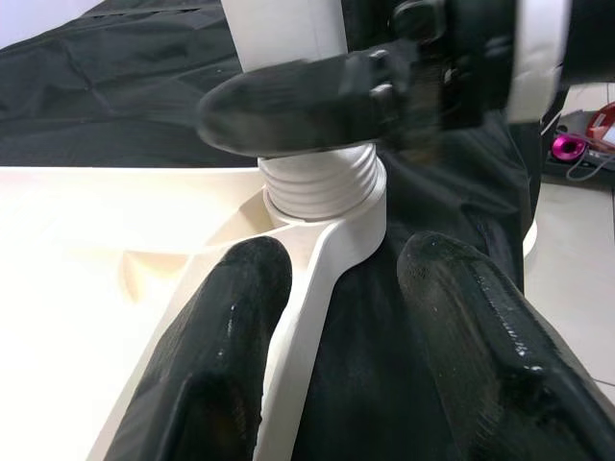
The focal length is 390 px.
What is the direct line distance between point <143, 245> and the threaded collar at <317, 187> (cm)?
10.6

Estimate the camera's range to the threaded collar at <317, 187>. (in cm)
15.5

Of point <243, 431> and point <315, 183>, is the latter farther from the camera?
Yes

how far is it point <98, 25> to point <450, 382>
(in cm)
56.3

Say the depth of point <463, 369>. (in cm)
6.7

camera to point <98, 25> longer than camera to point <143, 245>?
Yes

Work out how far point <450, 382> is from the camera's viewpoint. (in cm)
7.3

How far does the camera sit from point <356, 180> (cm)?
15.7

